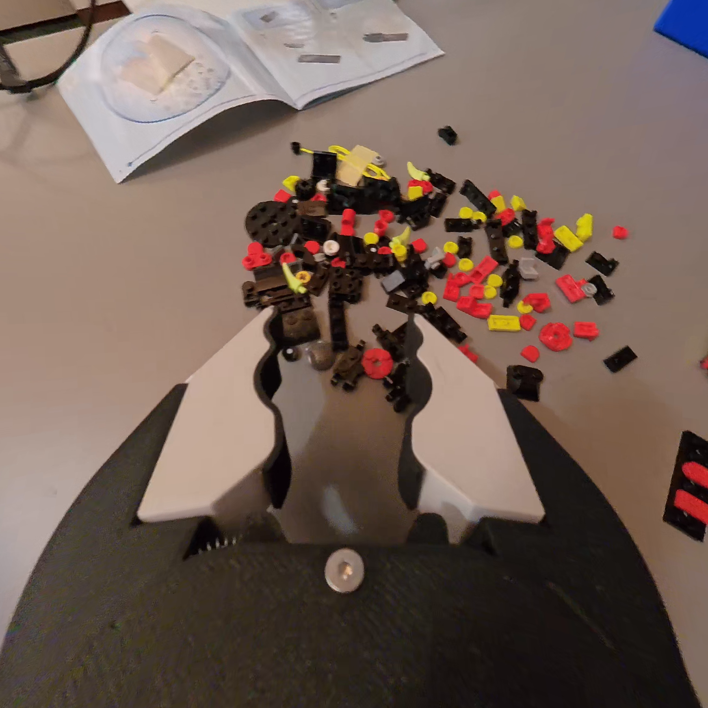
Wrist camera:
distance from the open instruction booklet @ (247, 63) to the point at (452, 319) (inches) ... 8.8
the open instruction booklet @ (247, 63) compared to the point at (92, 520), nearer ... point at (92, 520)
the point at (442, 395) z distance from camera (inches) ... 3.6
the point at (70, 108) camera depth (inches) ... 8.1
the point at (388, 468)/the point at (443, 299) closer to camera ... point at (388, 468)
